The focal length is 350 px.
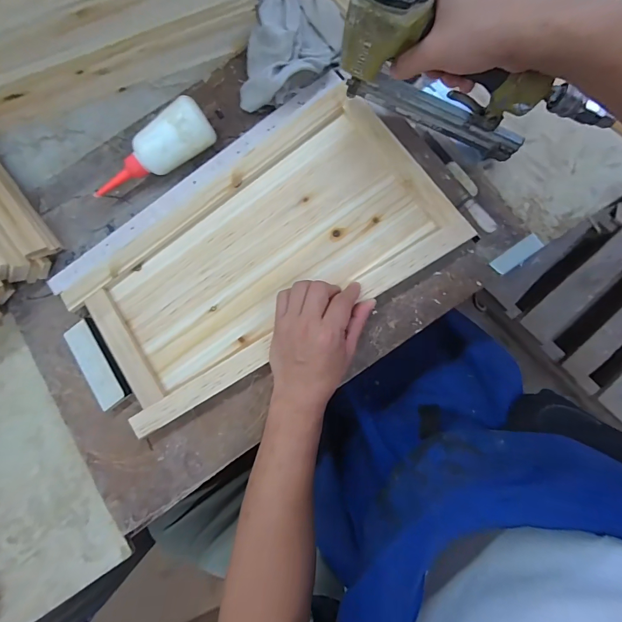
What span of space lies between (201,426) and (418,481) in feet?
0.812

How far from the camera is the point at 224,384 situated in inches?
16.07

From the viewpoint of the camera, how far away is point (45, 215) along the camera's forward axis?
0.459m

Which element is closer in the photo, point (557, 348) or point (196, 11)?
point (196, 11)

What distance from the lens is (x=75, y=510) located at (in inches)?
16.69

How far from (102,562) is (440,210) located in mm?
571

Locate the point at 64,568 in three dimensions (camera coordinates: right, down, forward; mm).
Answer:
(-287, 297, 414)

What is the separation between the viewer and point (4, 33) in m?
0.369

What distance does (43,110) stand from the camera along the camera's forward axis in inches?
18.50

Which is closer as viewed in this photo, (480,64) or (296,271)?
(480,64)

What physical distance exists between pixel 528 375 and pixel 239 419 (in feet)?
3.390

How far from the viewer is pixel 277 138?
1.443 feet

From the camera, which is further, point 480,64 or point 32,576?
point 32,576

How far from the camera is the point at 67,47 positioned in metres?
0.403

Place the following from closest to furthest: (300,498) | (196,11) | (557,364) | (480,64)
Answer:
(480,64) → (300,498) → (196,11) → (557,364)

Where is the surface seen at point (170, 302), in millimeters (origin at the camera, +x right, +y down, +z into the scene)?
(-175, -11, 428)

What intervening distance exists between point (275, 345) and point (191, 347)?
115 millimetres

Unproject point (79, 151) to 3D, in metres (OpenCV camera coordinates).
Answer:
(-0.331, -0.229, 0.478)

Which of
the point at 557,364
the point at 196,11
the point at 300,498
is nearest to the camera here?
the point at 300,498

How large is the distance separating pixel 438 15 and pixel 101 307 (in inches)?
17.95

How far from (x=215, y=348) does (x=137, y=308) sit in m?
0.113

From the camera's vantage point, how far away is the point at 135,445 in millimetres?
424

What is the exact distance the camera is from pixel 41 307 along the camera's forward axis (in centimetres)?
44.8
